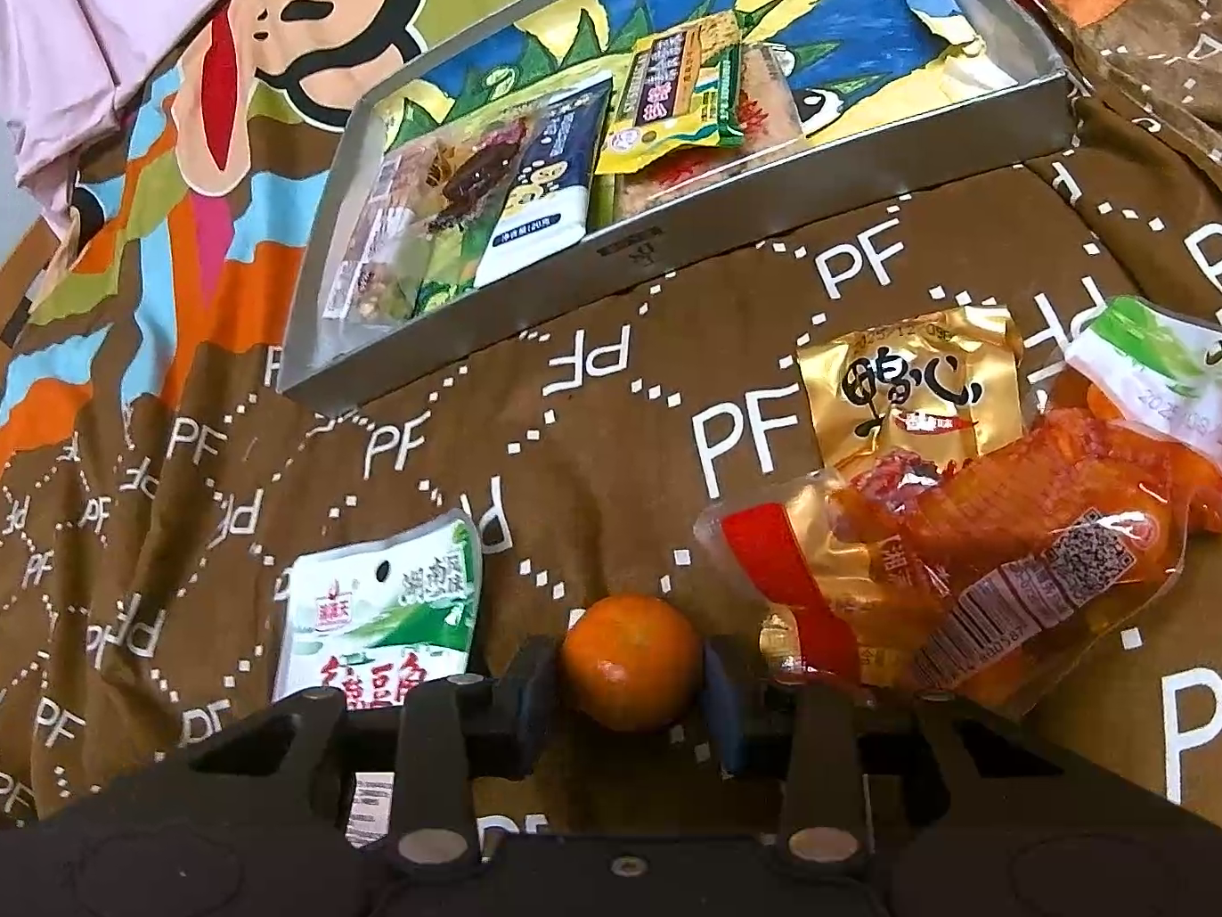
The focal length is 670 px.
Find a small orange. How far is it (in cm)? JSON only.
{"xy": [631, 664], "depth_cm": 12.7}
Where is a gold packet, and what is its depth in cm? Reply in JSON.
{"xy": [912, 397], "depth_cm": 15.3}
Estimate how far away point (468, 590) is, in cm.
18.2
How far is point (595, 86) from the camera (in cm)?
30.3
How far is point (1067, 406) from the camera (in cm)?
13.2
